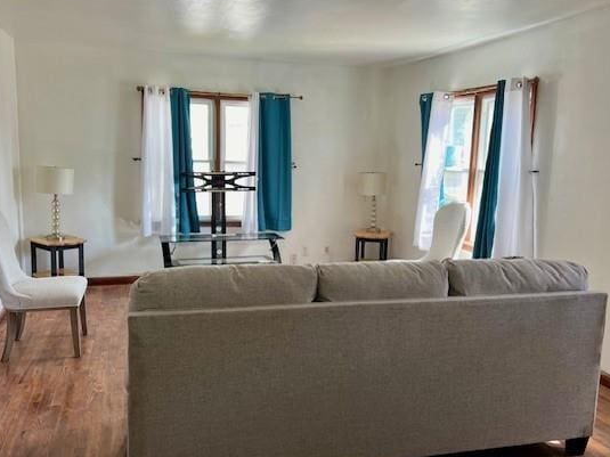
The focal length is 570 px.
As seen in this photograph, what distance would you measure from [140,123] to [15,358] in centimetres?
277

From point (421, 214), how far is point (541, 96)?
170cm

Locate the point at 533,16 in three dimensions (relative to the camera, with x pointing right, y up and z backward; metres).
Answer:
(1.52, 1.41, -3.78)

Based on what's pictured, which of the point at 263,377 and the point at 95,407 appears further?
the point at 95,407

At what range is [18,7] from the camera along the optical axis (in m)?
3.88

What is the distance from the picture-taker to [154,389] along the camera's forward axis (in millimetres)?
2063

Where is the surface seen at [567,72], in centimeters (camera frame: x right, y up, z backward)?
(179, 107, -388)

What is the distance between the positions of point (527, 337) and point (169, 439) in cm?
153

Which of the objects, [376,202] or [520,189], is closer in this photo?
[520,189]

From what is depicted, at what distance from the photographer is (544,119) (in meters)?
4.09

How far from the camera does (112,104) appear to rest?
5.62 meters

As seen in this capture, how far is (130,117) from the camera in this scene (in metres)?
5.68

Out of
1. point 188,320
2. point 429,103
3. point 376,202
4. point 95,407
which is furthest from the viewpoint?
point 376,202

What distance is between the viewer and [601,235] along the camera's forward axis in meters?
3.61

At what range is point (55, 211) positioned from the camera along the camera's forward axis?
523cm

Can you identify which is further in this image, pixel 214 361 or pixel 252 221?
pixel 252 221

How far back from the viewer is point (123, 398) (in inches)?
125

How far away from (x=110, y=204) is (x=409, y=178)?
10.3 feet

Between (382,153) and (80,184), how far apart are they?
3.31 m

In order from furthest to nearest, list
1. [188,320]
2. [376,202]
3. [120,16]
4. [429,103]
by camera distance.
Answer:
[376,202] → [429,103] → [120,16] → [188,320]

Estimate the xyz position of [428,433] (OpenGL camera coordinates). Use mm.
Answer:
(524, -873, -2410)

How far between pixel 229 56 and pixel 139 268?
2.38 m

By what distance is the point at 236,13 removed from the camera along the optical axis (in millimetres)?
3819
